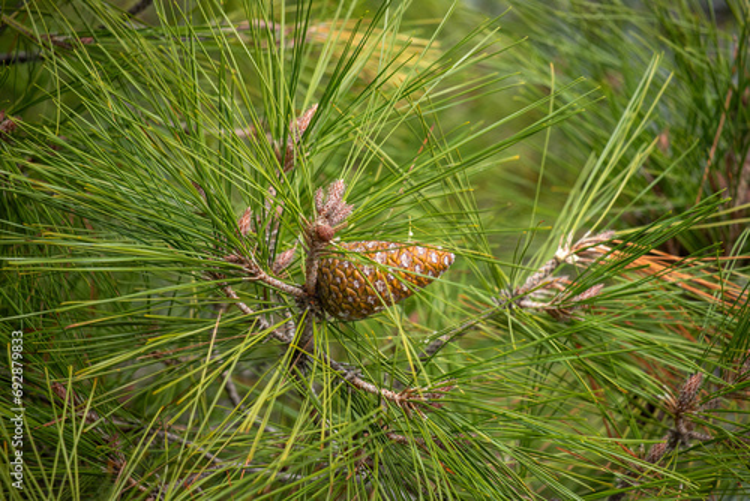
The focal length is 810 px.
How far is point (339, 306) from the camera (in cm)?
50.3
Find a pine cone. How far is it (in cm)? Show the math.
Position in the image: (377, 276)
Edges: (318, 293), (452, 255)
Apparent size = √((452 − 318)² + (293 − 255)²) = 139 px
Real size ≈ 8.5 cm
Distance from the camera = focal length × real size ÷ apparent size = 810 × 8.5 ÷ 139 = 49.5 cm
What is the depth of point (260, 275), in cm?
49.8
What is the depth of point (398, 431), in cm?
51.0
